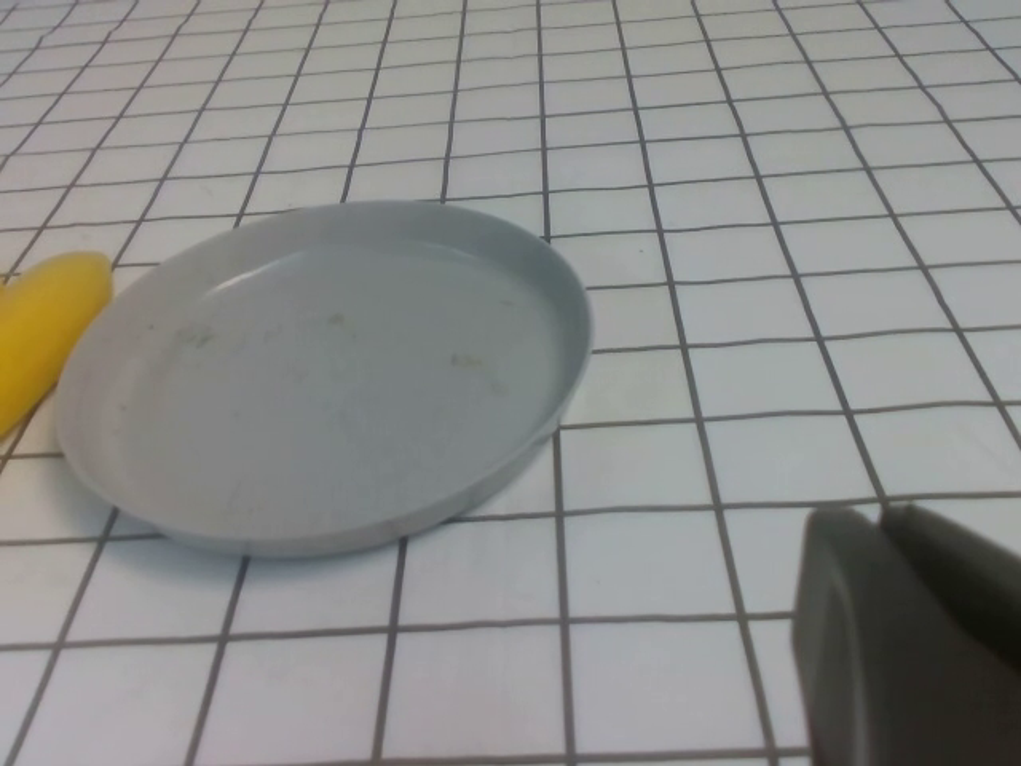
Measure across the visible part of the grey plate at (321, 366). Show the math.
True span ≈ 17.7 cm
Edge pixels: (55, 414), (590, 347)
Apparent span = sqrt((590 - 55)^2 + (414 - 347)^2) = 539 px
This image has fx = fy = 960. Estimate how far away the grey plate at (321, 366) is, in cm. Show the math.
Distance = focal length * true span / apparent span = 960 * 17.7 / 539 = 31.5 cm
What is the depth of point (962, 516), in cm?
27.4
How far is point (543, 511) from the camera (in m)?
0.286
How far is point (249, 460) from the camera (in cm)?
30.9
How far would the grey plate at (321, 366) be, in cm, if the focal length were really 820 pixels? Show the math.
Distance = focal length * true span / apparent span = 820 * 17.7 / 539 = 26.9 cm
